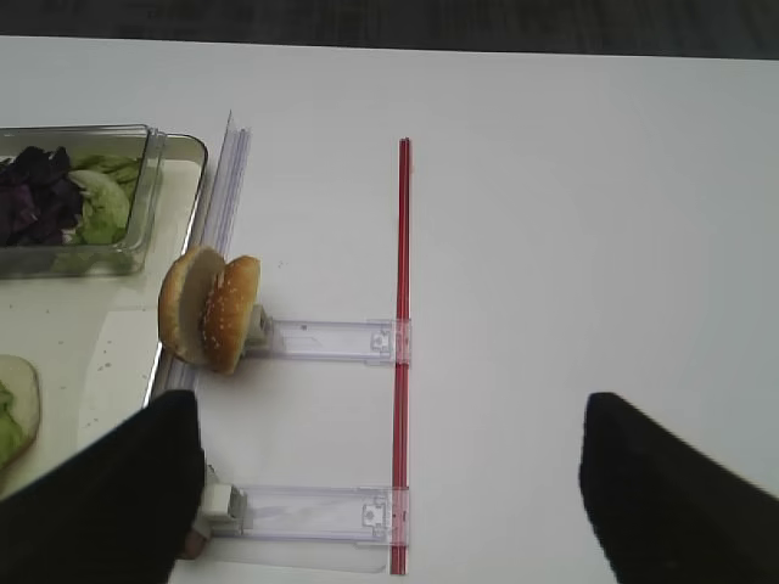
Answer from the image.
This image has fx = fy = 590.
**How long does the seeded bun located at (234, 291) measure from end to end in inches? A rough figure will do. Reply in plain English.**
I'd put the seeded bun located at (234, 291) at 3 in.

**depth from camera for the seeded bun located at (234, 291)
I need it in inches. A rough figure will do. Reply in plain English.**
Roughly 16 in.

